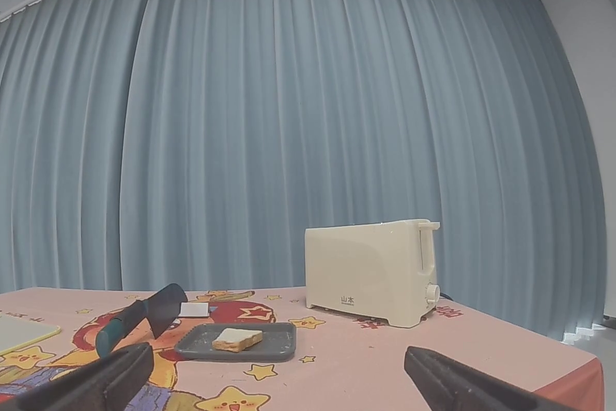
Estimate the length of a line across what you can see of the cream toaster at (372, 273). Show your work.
Physical span ≈ 14.9 cm
Endpoints: (372, 224), (372, 317)
Apparent span = 317 − 224 = 93 px
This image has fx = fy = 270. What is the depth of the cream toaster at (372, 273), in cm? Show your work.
Depth = focal length × physical span / apparent span = 270 × 14.9 / 93 = 43.3 cm
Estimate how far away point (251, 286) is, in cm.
122.1
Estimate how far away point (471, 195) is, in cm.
125.3
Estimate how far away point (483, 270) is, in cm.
123.0
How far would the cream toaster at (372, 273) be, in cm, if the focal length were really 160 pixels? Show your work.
Depth = focal length × physical span / apparent span = 160 × 14.9 / 93 = 25.6 cm
